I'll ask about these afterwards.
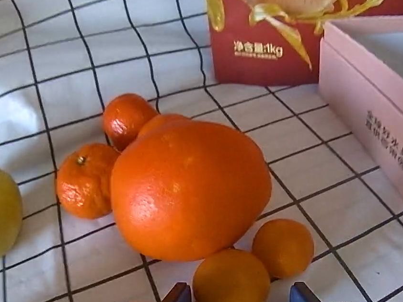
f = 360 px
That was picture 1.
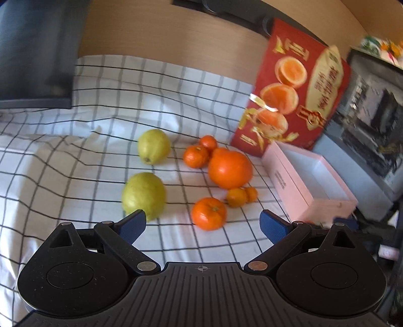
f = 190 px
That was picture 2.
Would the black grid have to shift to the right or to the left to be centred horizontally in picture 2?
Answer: right
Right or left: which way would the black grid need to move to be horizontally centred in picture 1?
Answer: left
